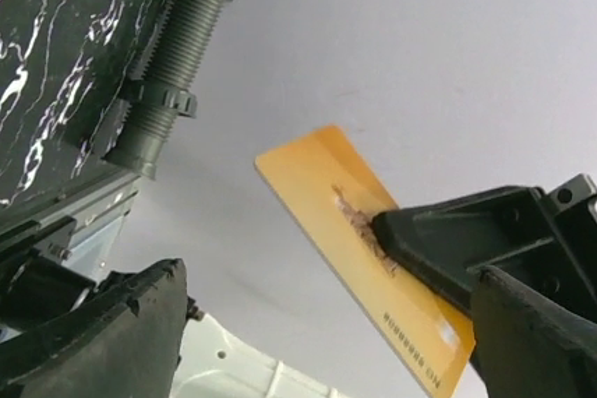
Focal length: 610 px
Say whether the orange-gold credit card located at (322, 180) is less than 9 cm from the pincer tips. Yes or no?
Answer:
yes
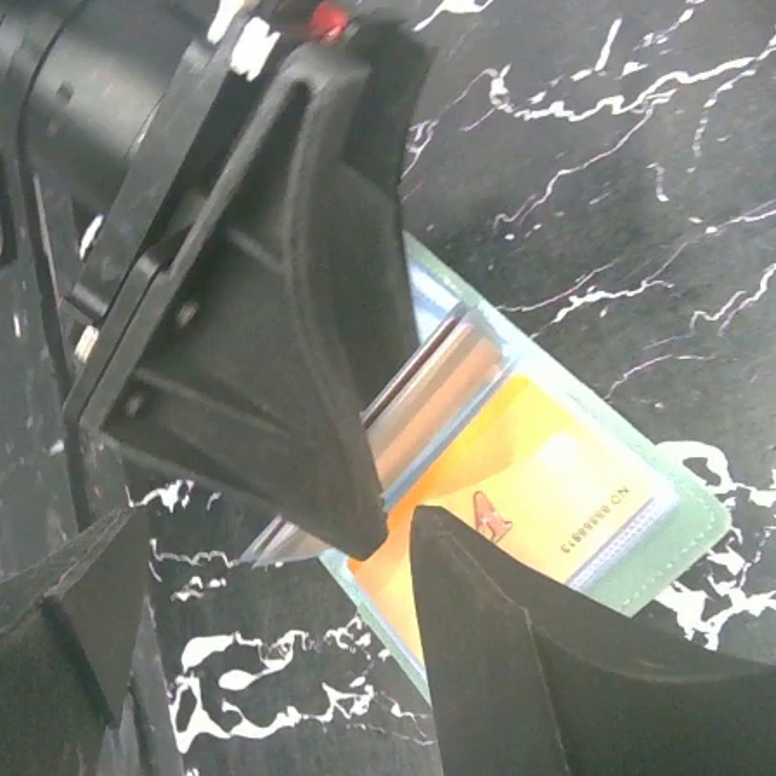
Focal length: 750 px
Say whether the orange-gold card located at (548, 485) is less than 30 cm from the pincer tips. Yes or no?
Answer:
yes
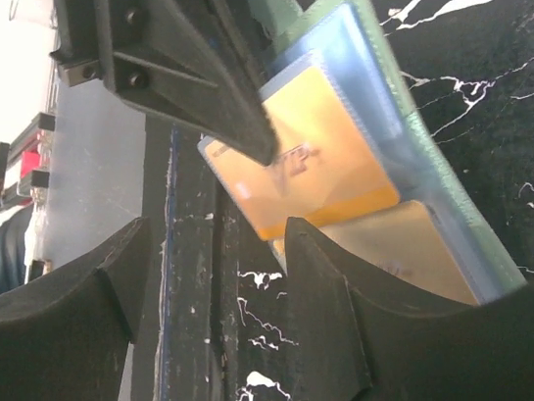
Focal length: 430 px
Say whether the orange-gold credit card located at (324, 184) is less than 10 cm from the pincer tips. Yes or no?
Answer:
yes
